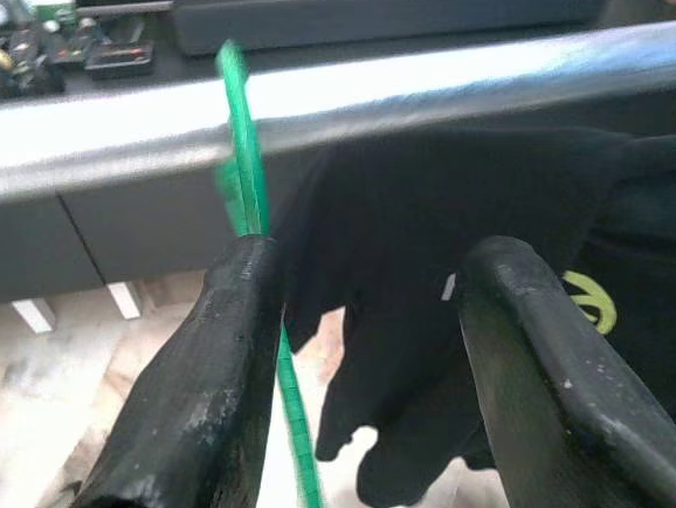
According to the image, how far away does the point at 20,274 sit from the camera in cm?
87.9

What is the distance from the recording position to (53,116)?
4.31 inches

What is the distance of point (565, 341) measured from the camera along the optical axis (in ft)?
0.213

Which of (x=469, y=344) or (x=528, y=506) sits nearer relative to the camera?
(x=528, y=506)

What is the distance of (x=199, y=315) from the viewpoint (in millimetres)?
70

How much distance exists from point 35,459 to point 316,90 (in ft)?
3.234

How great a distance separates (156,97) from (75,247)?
33.77 inches

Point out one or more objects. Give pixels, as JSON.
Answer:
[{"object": "green hanger", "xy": [243, 152]}]

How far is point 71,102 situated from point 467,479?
0.882 metres

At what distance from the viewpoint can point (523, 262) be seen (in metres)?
0.084

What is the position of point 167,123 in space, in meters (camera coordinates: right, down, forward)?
(-0.041, -0.032, 0.113)

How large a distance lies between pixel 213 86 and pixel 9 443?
1015mm

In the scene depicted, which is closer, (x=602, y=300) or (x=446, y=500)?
(x=602, y=300)

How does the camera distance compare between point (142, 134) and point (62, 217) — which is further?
point (62, 217)

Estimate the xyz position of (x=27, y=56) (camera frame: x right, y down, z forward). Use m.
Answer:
(-0.517, -0.328, 0.766)

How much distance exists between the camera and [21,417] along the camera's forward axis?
89.0 cm

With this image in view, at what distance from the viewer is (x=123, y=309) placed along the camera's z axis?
1051 mm

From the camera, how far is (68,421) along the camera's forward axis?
88.2 cm
